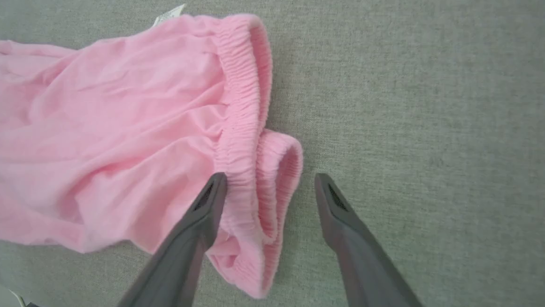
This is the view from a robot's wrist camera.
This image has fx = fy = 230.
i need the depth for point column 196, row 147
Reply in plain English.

Estimated at 12.5 centimeters.

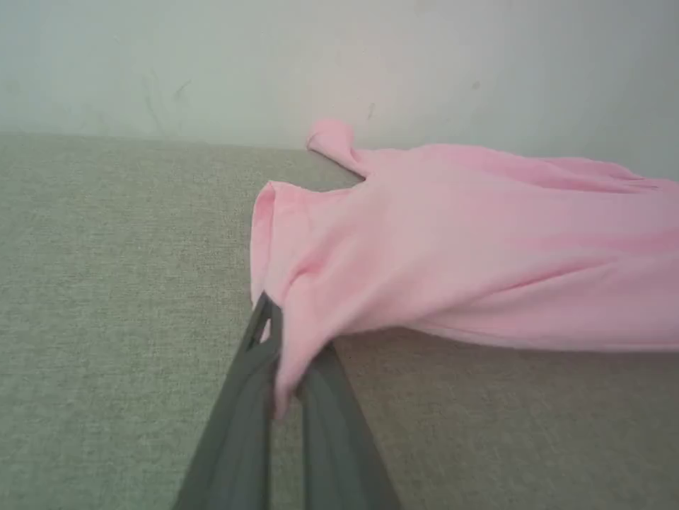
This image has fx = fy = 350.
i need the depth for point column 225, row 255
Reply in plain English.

Estimated at 18.4 centimeters.

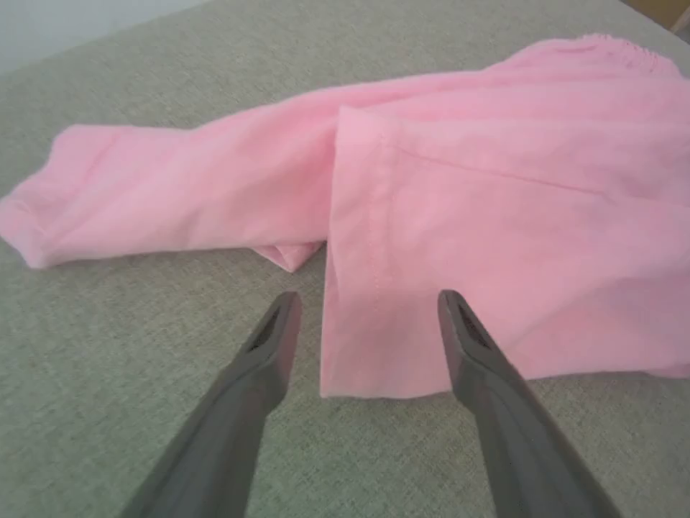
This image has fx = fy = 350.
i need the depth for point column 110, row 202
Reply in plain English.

Estimated at 14.3 centimeters.

